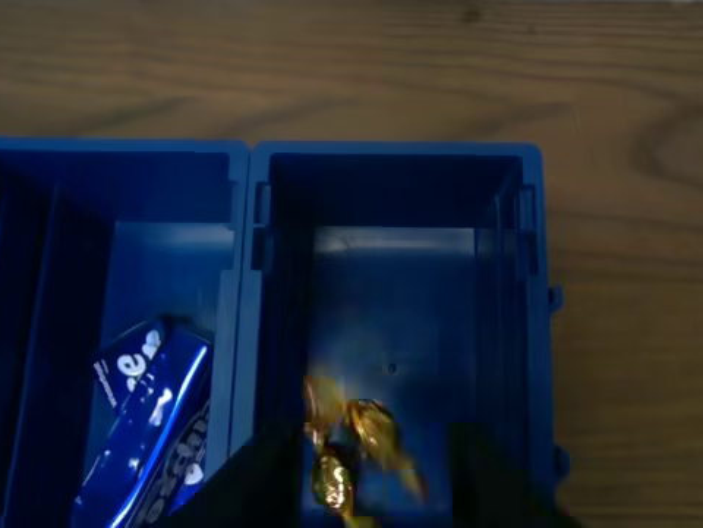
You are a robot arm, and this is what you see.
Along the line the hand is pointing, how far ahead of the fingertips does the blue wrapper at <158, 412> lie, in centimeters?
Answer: 6.3 centimeters
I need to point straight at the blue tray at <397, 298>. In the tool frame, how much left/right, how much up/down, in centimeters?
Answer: 0.6 centimeters right, 5.2 centimeters down
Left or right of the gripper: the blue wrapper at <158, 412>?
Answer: left
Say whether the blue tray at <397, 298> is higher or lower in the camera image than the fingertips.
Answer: higher
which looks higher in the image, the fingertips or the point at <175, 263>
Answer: the point at <175, 263>
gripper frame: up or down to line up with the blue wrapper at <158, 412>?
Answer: down
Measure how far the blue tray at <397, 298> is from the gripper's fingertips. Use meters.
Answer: 0.139 meters
